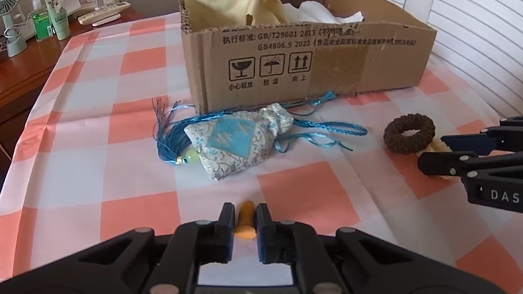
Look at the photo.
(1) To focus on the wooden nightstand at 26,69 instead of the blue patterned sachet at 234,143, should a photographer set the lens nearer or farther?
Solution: farther
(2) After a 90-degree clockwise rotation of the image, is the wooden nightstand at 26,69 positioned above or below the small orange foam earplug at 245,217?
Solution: above
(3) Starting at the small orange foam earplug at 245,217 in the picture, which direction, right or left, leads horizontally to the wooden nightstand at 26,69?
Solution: left
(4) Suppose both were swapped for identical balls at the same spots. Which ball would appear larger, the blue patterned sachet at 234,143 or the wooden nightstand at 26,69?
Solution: the blue patterned sachet
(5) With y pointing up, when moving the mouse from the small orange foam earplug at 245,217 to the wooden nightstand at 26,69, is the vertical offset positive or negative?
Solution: positive
